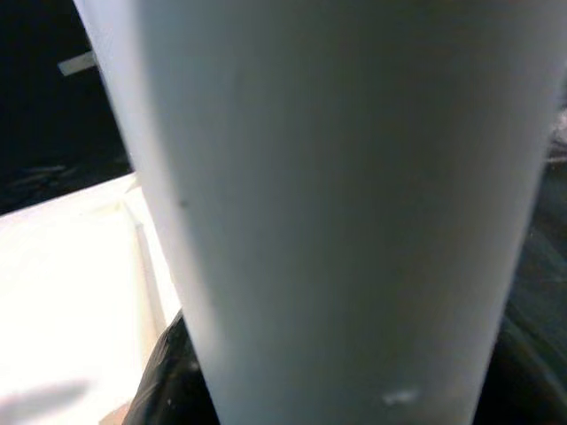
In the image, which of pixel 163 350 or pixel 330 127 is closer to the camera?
pixel 330 127

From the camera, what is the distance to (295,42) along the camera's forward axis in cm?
3.7

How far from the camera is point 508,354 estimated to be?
61mm

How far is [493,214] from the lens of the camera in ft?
0.166

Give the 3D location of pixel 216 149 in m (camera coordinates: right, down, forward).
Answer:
(-0.008, -0.007, 0.044)

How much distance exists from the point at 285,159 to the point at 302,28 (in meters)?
0.014

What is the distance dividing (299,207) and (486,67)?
2.7cm

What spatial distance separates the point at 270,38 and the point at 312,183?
0.016m

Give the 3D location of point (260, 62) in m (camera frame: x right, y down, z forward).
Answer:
(-0.003, -0.016, 0.038)

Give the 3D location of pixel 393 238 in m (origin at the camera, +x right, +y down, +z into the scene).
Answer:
(0.014, 0.004, 0.047)

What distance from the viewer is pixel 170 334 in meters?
0.064

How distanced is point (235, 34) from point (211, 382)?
55 millimetres

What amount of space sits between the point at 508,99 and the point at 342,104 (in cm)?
2.1

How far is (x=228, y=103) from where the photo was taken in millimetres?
41

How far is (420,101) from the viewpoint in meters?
0.040

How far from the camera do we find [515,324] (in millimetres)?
63

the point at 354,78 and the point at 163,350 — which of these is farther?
the point at 163,350

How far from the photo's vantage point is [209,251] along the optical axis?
0.052 m

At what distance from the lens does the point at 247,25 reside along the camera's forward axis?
0.037 m

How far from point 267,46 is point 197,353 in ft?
0.168
